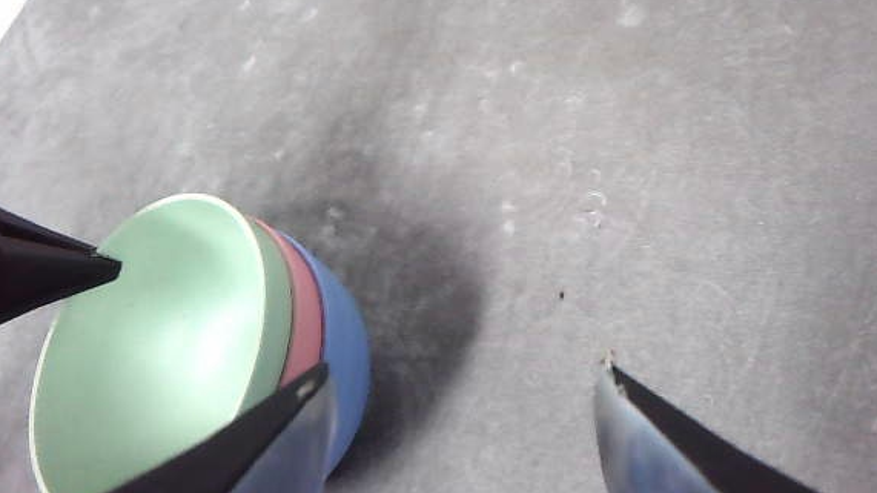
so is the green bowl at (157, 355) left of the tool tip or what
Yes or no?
Yes
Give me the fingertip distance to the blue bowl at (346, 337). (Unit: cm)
17 cm
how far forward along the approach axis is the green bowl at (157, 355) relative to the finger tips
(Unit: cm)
19 cm
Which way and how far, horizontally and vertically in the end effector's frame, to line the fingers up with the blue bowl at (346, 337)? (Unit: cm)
Left by 5 cm, down by 7 cm
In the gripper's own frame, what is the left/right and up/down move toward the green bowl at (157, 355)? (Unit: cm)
Left by 15 cm, down by 10 cm
